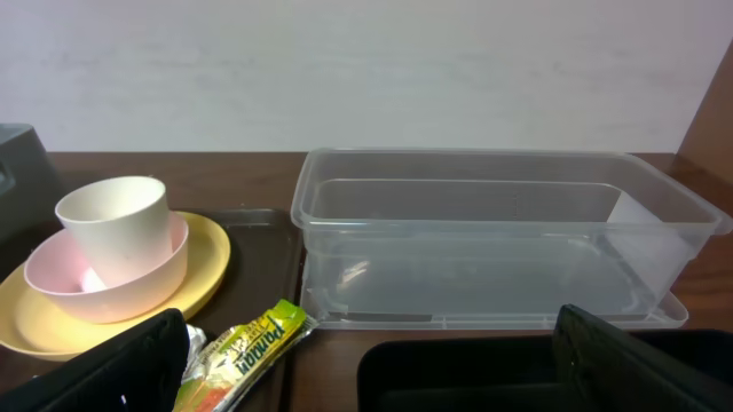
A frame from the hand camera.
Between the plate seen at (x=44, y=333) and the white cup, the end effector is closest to the white cup.
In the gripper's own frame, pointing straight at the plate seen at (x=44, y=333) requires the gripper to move down.
